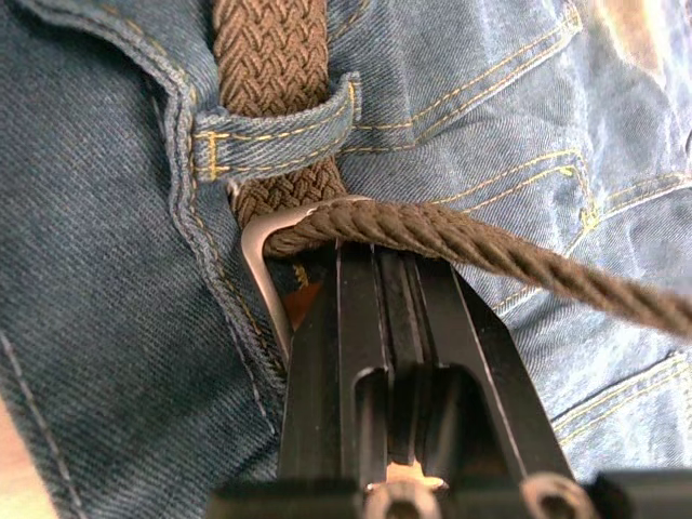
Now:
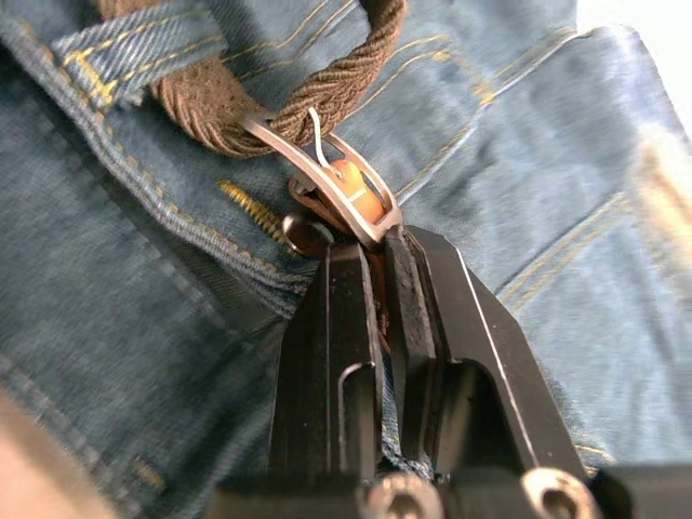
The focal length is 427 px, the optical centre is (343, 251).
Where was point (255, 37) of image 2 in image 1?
[394, 117]
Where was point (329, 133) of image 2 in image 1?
hidden
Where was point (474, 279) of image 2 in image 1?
on the gripper
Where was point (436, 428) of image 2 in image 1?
on the gripper
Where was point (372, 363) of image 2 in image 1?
on the gripper
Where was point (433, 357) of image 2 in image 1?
on the gripper
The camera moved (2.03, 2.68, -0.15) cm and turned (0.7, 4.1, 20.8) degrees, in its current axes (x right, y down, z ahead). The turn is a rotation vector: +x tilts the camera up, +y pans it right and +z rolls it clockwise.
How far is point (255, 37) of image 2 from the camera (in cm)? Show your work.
Match in image 1: (394, 117)
Lens distortion: small
With the camera's turn undone = (394, 117) rotated by (-0.7, -4.1, -20.8) degrees = (314, 119)
Disparity in y = 119 - 37 = 82 px
Pixels from centre = 119 - 251 = -132 px
Depth = (focal length * move down - pixels from centre * move ahead) / disparity = (427 * 2.68 - (-132) * (-0.15)) / 82 = (1144.36 - 19.8) / 82 = 1124.56 / 82 = 13.7 cm
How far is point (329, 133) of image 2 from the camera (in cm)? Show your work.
Match in image 1: hidden, so can't triangulate
Depth by eye ≈ 11.2 cm
